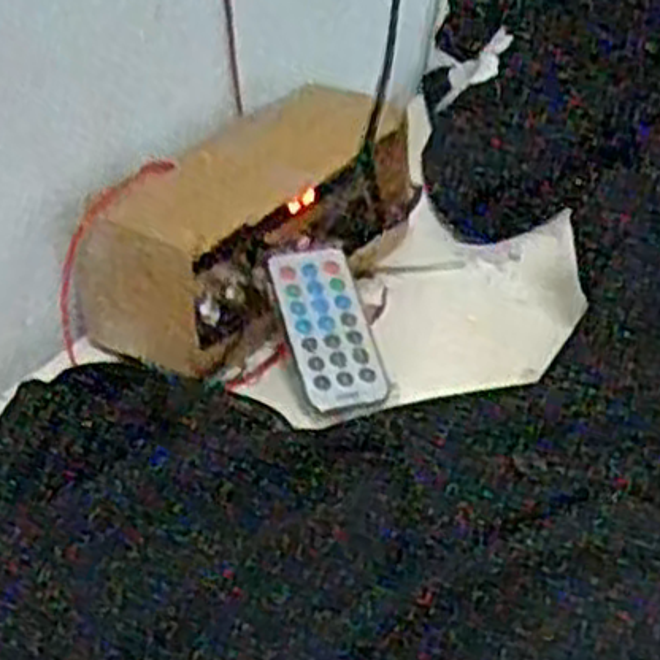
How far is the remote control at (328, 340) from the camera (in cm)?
54.9
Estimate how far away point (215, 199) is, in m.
0.556
